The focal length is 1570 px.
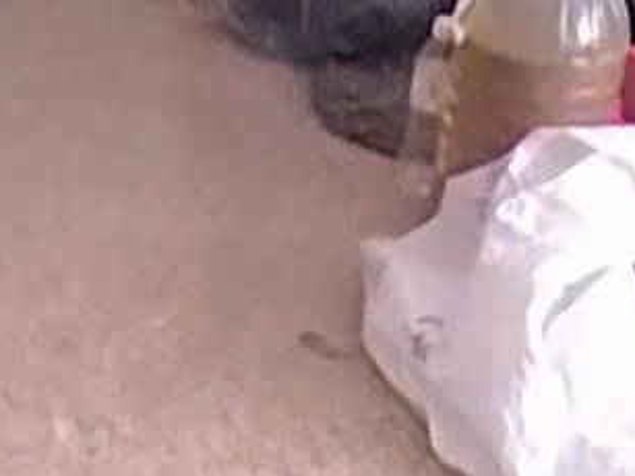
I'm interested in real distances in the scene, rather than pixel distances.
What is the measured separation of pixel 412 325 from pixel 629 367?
216mm

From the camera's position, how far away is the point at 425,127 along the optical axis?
173.6cm

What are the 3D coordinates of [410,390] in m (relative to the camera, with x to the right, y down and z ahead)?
(0.088, 0.143, 1.476)

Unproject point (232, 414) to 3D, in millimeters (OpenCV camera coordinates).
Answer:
(-81, 169, 1496)

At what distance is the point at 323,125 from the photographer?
2.35 metres

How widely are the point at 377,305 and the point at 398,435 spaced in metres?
0.14

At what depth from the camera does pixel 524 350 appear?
1.33 meters

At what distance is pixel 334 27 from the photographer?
7.113 ft

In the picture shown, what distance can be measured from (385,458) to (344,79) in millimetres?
943

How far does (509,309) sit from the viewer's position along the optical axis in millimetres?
1357

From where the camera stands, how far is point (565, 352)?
53.45 inches

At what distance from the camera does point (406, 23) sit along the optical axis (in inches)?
85.54

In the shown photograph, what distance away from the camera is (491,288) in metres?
1.39

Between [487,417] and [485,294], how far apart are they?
110 mm

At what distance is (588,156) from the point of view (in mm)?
1475

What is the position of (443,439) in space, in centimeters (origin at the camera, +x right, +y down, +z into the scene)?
(11.2, 17.9, 138.9)
